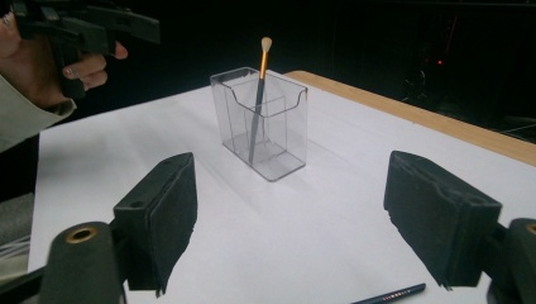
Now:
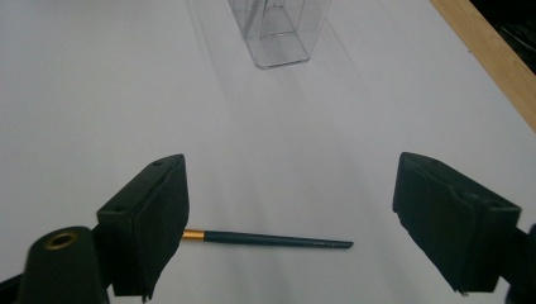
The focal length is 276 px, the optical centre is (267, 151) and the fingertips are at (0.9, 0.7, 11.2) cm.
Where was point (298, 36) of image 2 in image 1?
[290, 152]
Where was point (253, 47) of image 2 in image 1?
[260, 169]
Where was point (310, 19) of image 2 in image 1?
[294, 140]
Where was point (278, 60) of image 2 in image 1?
[283, 171]
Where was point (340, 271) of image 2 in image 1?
out of view
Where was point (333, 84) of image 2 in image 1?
[332, 174]
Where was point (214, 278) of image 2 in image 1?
out of view
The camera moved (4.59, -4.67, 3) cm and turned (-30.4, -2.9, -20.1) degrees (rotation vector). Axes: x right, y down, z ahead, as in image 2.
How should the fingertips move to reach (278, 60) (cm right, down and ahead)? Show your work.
Same point in image 1: (283, 171)
Lens distortion: small
Corrected for the turn = (283, 171) rotated by (30.4, 2.9, 20.1) degrees = (319, 26)
Parallax in x = 319 − 278 = 41 px
Pixels from centre = 319 − 267 = 52 px
Depth = (focal length × move right − pixels from centre × move ahead) ÷ parallax = (276 × 4.59 − 52 × 3) ÷ 41 = (1266.84 − 156) ÷ 41 = 1110.84 ÷ 41 = 27.1 cm
Right of the camera = (x − centre x) × depth ÷ focal length = (278 − 267) × 27.1 ÷ 276 = 1.1 cm
Down from the camera = (y − centre y) × depth ÷ focal length = (60 − 151) × 27.1 ÷ 276 = -8.9 cm
Offset = (right, down, depth) − fingertips = (1.1, -8.9, 27.1) − (0.9, 0.7, 11.2) = (0.2, -9.6, 15.9) cm
Would the fingertips close on that exact spot? no
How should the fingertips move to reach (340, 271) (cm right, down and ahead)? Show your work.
Same point in image 1: out of view, so can't triangulate
Estimated depth ≈ 19.8 cm
Right of the camera = (x − centre x) × depth ÷ focal length = (340 − 267) × 19.8 ÷ 276 = 5.2 cm
Down from the camera = (y − centre y) × depth ÷ focal length = (271 − 151) × 19.8 ÷ 276 = 8.6 cm
Offset = (right, down, depth) − fingertips = (5.2, 8.6, 19.8) − (0.9, 0.7, 11.2) = (4.3, 7.9, 8.6) cm
Would the fingertips close on that exact spot? no
